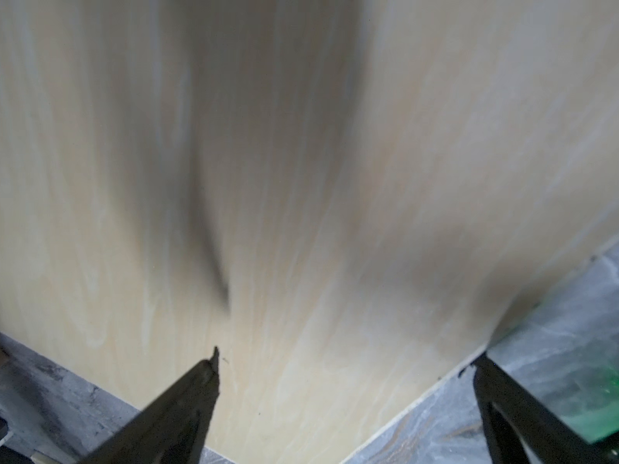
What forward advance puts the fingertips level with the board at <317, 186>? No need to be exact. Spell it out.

eighteen millimetres

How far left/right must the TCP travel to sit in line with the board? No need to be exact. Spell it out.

left by eleven millimetres

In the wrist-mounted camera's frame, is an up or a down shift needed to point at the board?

up

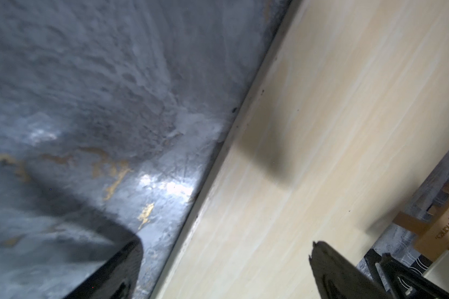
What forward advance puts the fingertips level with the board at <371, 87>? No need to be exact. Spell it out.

fifty-four millimetres

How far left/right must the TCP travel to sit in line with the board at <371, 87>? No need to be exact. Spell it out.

right by eighty-eight millimetres

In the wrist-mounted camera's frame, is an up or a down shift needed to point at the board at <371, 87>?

up

